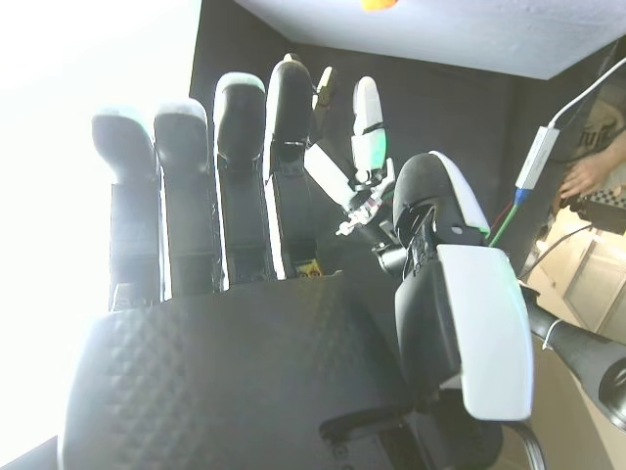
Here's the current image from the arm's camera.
farther item, point (364, 42) vs point (3, 160):
point (364, 42)
point (364, 42) to point (418, 52) dist (centimetres):
10.2
depth order point (580, 25) vs point (519, 34) - farther:
point (519, 34)
point (490, 59) to point (3, 160) dist (centimetres):
71.6
3D distance between point (580, 53) and point (580, 25) (centimetres):
9.2
distance camera to point (418, 52) (centimetres):
56.2
